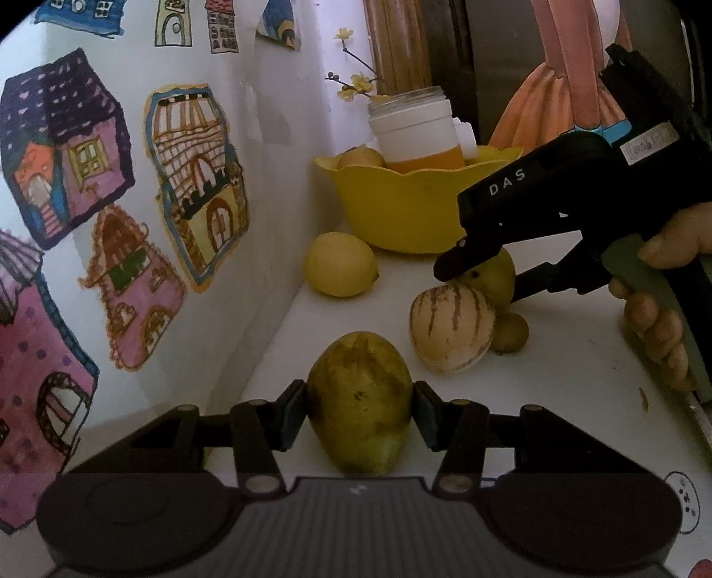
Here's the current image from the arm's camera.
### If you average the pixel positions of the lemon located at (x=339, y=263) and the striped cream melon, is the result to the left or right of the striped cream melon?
left

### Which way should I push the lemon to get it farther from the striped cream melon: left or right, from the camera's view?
left

